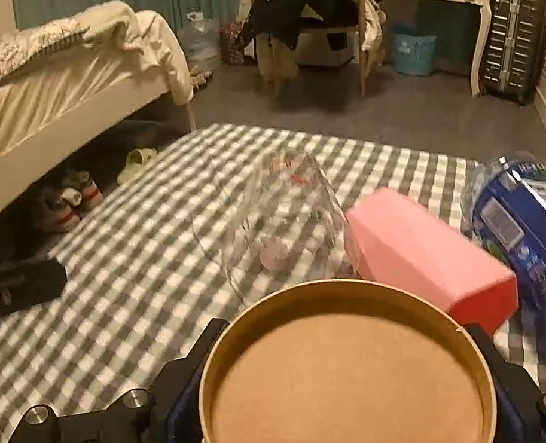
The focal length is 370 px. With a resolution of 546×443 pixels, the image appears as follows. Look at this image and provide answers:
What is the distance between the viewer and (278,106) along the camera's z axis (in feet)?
6.12

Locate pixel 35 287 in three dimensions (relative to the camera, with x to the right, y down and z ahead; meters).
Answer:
(-0.098, 0.025, 0.125)

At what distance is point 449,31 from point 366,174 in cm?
235.1

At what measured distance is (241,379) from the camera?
0.298 feet

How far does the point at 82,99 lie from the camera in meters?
1.11

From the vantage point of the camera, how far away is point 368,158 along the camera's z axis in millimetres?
340

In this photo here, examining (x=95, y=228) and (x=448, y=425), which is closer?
(x=448, y=425)

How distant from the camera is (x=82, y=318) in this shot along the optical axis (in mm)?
219

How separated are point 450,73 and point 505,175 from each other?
2.48 m

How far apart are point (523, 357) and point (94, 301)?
272mm

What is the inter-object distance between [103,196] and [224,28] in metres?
1.86

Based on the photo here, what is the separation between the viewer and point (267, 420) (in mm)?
80

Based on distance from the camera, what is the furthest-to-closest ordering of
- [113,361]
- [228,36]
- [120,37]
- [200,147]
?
[228,36], [120,37], [200,147], [113,361]

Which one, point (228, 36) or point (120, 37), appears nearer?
point (120, 37)

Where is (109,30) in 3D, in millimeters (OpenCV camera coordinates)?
(-600, -648, 1069)

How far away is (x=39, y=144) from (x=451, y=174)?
3.829ft

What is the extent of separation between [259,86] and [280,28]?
0.66 metres

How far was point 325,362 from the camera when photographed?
94mm

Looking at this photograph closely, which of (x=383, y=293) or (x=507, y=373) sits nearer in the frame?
(x=507, y=373)

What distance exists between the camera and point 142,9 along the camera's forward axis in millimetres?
2855

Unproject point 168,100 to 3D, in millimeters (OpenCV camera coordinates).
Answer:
(-496, -549, 1594)

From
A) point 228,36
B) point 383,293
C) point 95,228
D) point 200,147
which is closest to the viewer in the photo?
point 383,293

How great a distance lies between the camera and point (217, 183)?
1.078 ft
